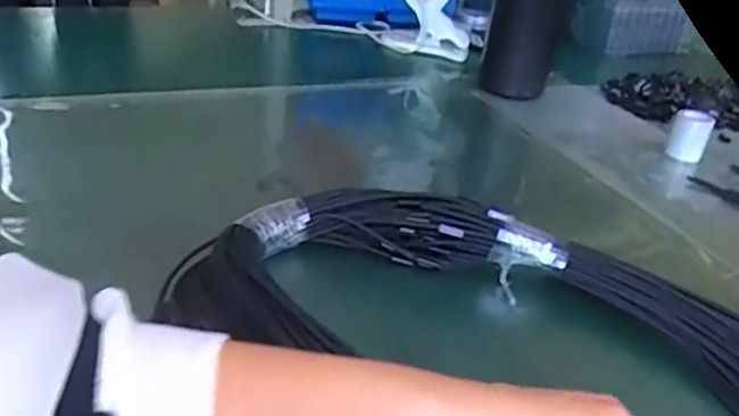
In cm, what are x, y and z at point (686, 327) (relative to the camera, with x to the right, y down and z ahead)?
(22.8, 8.6, 50.0)

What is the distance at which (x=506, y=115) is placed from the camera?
0.951m

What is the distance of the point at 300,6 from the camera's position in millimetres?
1202

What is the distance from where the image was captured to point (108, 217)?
1.095 meters

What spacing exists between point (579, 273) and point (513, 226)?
6.1cm

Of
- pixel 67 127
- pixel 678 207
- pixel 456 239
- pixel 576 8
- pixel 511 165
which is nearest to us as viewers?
pixel 456 239

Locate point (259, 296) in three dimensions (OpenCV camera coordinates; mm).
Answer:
(-74, 59, 468)

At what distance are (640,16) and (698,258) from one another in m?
0.688

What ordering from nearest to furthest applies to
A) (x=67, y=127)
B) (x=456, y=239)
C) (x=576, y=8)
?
(x=456, y=239)
(x=67, y=127)
(x=576, y=8)

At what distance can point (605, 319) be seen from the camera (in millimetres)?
553

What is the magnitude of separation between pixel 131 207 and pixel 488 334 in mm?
732

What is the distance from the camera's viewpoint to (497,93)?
947 millimetres

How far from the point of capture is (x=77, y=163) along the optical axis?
3.021 feet

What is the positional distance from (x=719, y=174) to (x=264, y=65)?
852 millimetres

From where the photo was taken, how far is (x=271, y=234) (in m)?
0.537

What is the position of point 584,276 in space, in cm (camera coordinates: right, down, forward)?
(16.6, 5.3, 53.4)

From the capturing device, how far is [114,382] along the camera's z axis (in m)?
0.261

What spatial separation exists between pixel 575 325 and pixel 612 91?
1.754 ft

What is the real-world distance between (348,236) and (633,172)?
0.393 m

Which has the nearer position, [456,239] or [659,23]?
[456,239]

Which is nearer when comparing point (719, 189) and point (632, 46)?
point (719, 189)

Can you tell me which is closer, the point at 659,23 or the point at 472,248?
the point at 472,248

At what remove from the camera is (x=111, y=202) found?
41.79 inches
